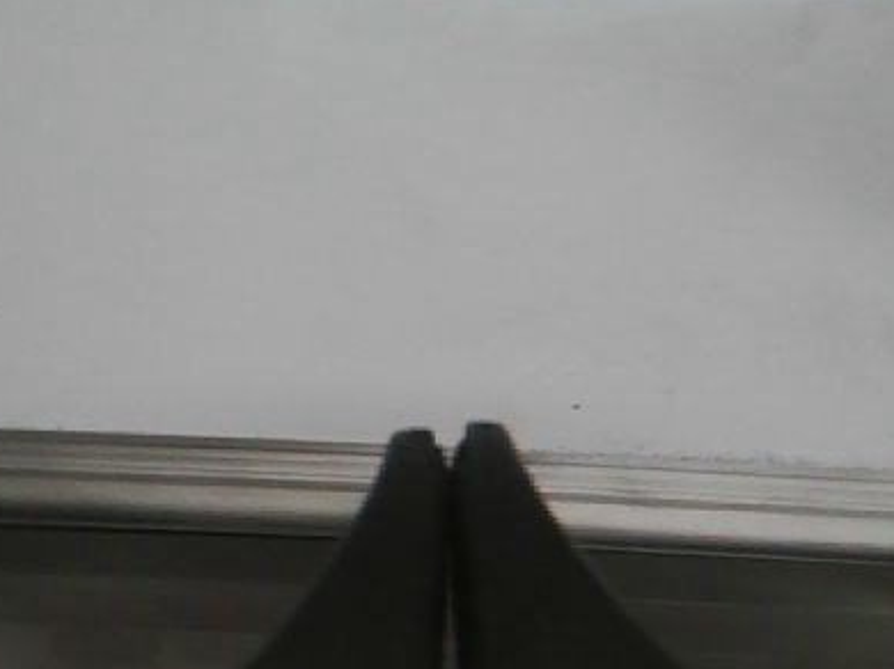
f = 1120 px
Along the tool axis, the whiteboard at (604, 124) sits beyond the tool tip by 180 mm.
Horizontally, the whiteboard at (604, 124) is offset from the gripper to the right.
